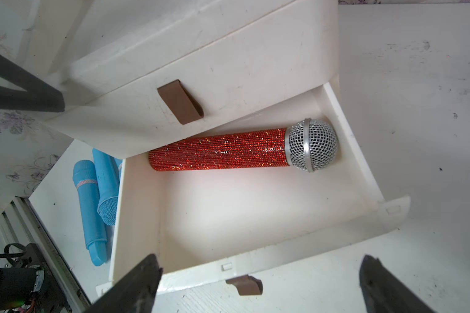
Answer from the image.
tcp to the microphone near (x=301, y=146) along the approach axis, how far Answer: 11 centimetres
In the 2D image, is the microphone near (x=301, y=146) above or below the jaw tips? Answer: Above
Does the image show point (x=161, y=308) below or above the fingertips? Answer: Below
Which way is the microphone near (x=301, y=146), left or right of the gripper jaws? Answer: Right
